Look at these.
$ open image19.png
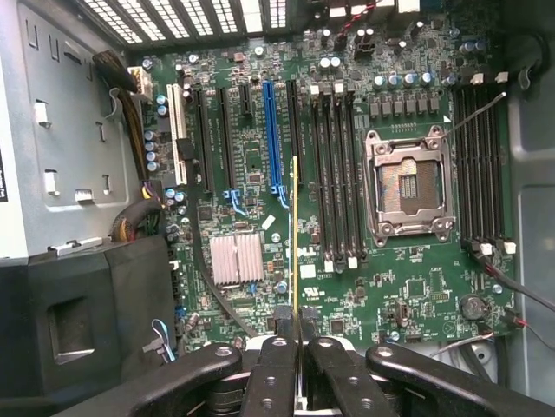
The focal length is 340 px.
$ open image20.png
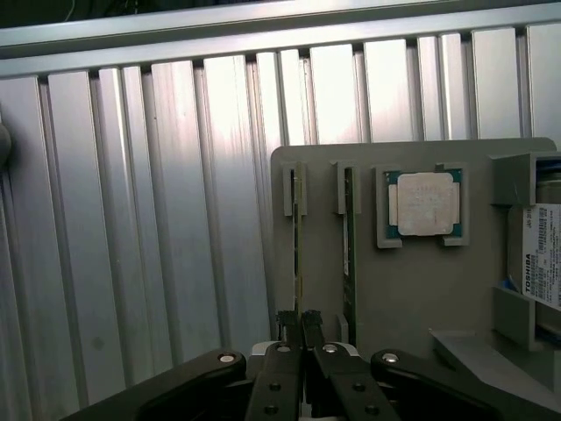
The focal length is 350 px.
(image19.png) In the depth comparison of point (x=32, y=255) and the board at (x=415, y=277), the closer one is point (x=32, y=255).
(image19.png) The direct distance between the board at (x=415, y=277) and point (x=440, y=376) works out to 9.2 inches.
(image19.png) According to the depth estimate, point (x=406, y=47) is 11.6 inches from the camera.
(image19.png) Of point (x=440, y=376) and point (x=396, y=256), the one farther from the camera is point (x=396, y=256).
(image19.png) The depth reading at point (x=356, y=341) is 12.3 inches.
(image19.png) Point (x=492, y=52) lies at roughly 11.5 inches from the camera.
